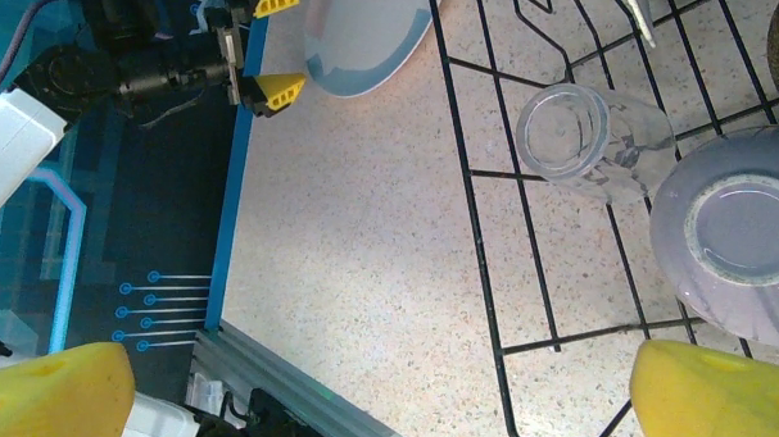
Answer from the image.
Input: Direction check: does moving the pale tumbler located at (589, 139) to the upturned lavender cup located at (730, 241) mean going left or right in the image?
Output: right
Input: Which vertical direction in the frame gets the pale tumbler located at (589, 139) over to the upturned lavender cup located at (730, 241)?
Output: down
